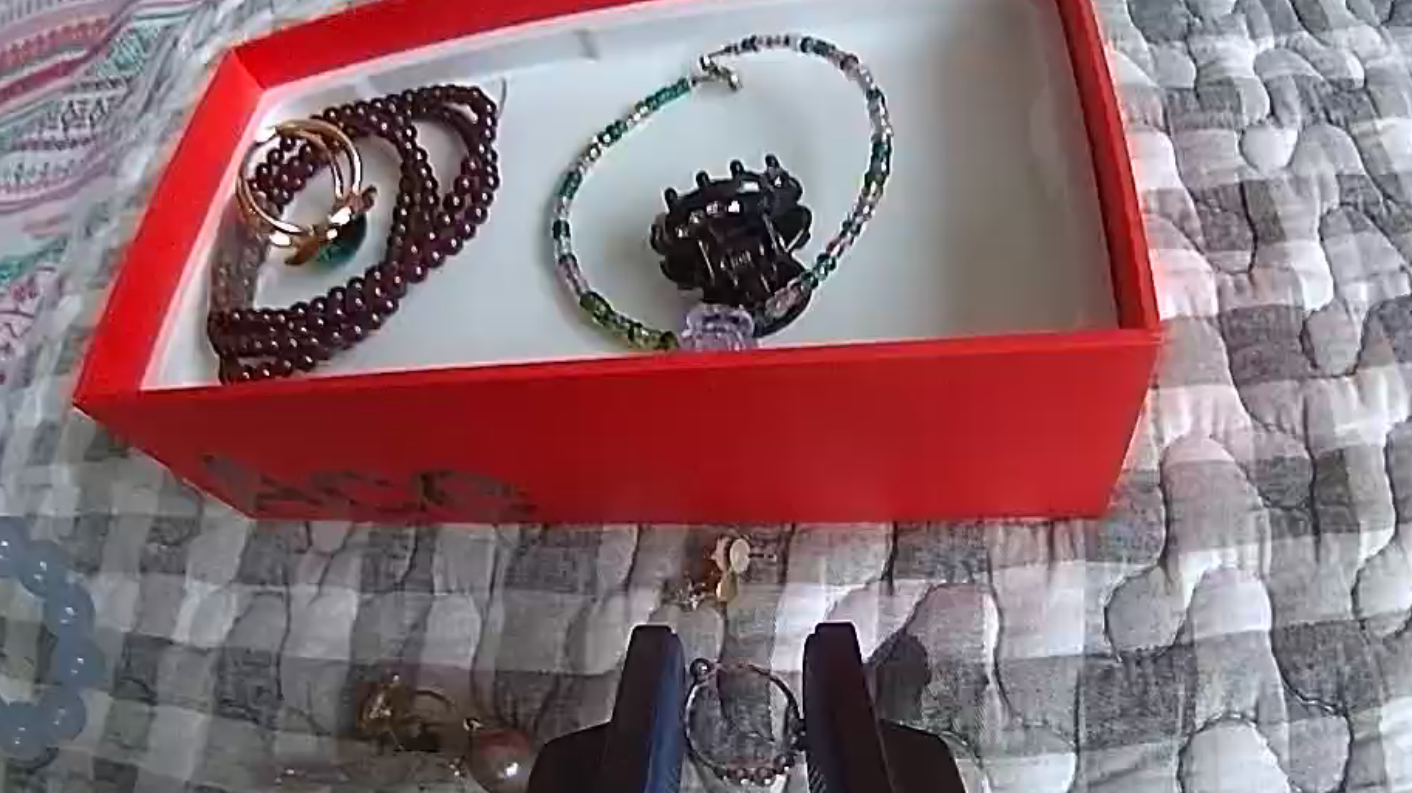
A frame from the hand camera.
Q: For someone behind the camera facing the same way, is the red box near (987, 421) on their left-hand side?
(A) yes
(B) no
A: (B) no
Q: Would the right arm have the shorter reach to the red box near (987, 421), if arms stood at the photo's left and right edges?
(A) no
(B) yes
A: (B) yes
